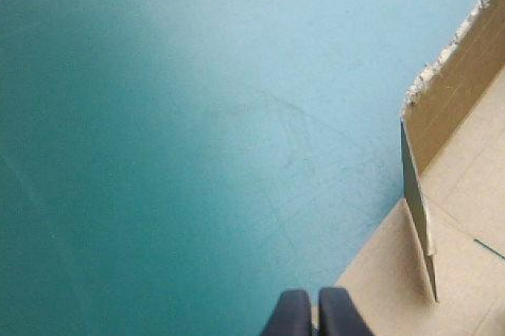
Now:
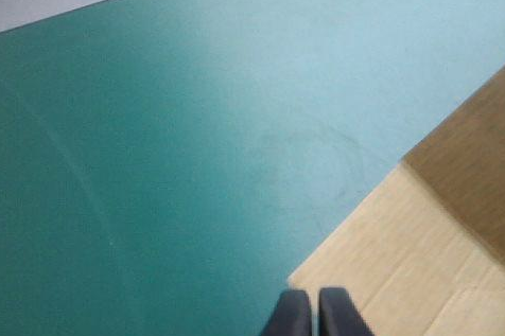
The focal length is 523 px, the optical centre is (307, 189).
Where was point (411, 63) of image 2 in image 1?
[352, 24]
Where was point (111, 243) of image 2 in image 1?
[55, 235]
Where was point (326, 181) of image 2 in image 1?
[272, 153]
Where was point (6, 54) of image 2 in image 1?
out of view
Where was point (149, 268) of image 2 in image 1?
[95, 258]
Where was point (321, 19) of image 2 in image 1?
out of view
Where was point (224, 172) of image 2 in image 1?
[167, 152]
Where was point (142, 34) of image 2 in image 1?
[72, 16]
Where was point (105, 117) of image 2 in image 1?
[39, 106]
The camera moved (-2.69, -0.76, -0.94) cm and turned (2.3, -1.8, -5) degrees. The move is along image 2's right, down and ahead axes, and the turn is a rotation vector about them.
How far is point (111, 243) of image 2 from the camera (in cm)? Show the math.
Match in image 1: (55, 235)
Lens distortion: small
Corrected for the turn = (55, 235) rotated by (-2.3, 1.8, 5) degrees = (70, 234)
Shift in x = 70 - 111 = -41 px
Pixels from centre = 70 - 307 = -237 px
Depth = (focal length * move right - pixels from centre * move ahead) / shift = (523 * (-2.69) - (-237) * (-0.94)) / (-41) = (-1406.87 - 222.78) / (-41) = -1629.65 / (-41) = 39.7 cm
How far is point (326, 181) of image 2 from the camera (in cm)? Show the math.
Match in image 1: (272, 153)
Lens distortion: small
Corrected for the turn = (272, 153) rotated by (-2.3, 1.8, 5) degrees = (291, 172)
Shift in x = 291 - 326 = -35 px
Pixels from centre = 291 - 307 = -16 px
Depth = (focal length * move right - pixels from centre * move ahead) / shift = (523 * (-2.69) - (-16) * (-0.94)) / (-35) = (-1406.87 - 15.04) / (-35) = -1421.91 / (-35) = 40.6 cm
